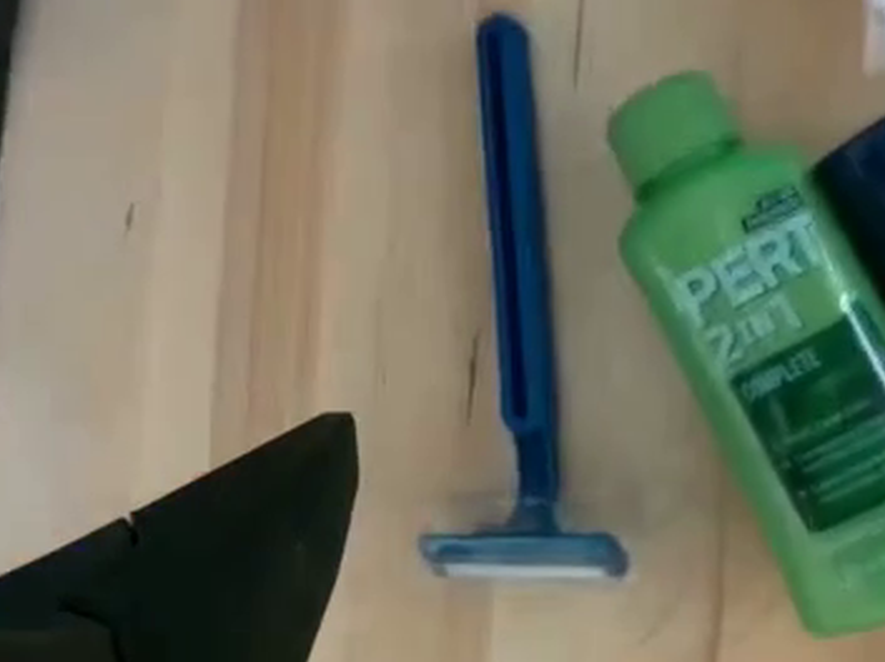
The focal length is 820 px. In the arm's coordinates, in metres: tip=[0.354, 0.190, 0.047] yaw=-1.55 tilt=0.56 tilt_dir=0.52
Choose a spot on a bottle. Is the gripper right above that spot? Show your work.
Bottle: pixel (803, 372)
Where the gripper would land: (701, 445)
Error right in the picture ≈ 0.020 m
Error up in the picture ≈ 0.013 m
Picture right, in the arm's axes = (cos(yaw), sin(yaw)) = (cos(-1.55), sin(-1.55)) = (0.021, -1.000)
Picture up, in the arm's axes = (-sin(yaw), cos(yaw)) = (1.000, 0.021)
Move = error right × picture right + error up × picture up = 0.020 × (0.021, -1.000) + 0.013 × (1.000, 0.021) = (0.013, -0.020) m
Target = tip + move = (0.354, 0.190) + (0.013, -0.020) = (0.367, 0.170) m
Length of the move = √(0.013² + (-0.020)²) = 0.024 m
Lined up (within 0.02 m)? 0.024 ≥ 0.02, so no
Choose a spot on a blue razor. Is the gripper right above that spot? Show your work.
Blue razor: pixel (517, 550)
Where the gripper would land: (701, 445)
Error right in the picture ≈ -0.031 m
Error up in the picture ≈ -0.018 m
Picture right, in the arm's axes = (cos(yaw), sin(yaw)) = (cos(-1.55), sin(-1.55)) = (0.021, -1.000)
Picture up, in the arm's axes = (-sin(yaw), cos(yaw)) = (1.000, 0.021)
Move = error right × picture right + error up × picture up = -0.031 × (0.021, -1.000) + (-0.018) × (1.000, 0.021) = (-0.019, 0.031) m
Target = tip + move = (0.354, 0.190) + (-0.019, 0.031) = (0.335, 0.221) m
Length of the move = √((-0.019)² + 0.031²) = 0.036 m
Lined up (within 0.02 m)? 0.036 ≥ 0.02, so no
